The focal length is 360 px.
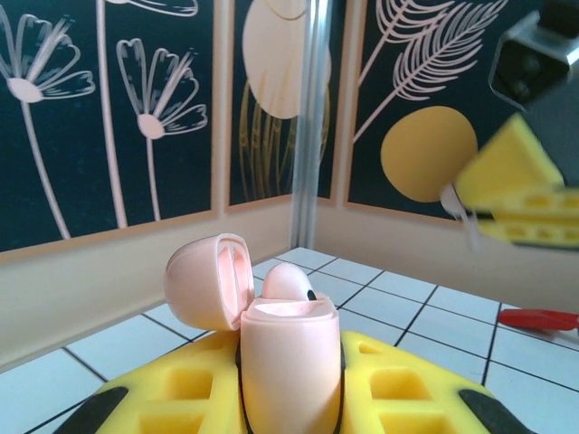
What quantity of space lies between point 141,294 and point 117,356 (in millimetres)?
138

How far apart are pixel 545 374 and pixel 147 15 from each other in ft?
2.130

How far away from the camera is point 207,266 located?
7.7cm

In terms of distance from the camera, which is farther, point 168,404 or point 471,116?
point 471,116

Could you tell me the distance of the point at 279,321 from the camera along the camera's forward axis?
6.6 cm

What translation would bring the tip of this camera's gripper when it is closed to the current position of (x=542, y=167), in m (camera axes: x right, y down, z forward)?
(0.096, -0.054, 0.042)

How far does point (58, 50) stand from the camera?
14.96 inches

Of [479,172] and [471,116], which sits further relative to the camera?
[471,116]

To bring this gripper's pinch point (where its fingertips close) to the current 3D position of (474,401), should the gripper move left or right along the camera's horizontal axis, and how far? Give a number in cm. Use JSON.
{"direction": "right", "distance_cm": 3.0}

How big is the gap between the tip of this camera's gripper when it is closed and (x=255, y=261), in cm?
64.7

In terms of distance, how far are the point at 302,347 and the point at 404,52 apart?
724mm

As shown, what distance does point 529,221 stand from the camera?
0.167m

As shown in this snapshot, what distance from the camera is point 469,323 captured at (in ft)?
1.681

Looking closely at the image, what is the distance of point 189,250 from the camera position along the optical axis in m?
0.081

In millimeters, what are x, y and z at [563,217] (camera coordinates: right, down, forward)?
(127, -1, 163)

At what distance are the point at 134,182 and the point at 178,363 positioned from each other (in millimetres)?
457

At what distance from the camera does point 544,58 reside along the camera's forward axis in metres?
0.188

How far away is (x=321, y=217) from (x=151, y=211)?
16.50 inches

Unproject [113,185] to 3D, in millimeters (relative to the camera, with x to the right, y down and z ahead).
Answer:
(-225, -43, 460)

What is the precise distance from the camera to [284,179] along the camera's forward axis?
0.779 m

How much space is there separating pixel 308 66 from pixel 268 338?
2.543 ft

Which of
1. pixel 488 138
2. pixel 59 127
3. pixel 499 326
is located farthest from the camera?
pixel 488 138

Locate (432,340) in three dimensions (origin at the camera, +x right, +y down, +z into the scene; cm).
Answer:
(18.9, 15.8, 46.4)

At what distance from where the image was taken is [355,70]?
725mm

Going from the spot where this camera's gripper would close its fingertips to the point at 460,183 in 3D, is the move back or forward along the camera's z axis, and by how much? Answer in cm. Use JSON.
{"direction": "forward", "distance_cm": 7.0}

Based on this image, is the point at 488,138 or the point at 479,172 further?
the point at 488,138

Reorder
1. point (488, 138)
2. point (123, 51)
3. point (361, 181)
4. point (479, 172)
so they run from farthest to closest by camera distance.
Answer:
point (361, 181) → point (488, 138) → point (123, 51) → point (479, 172)
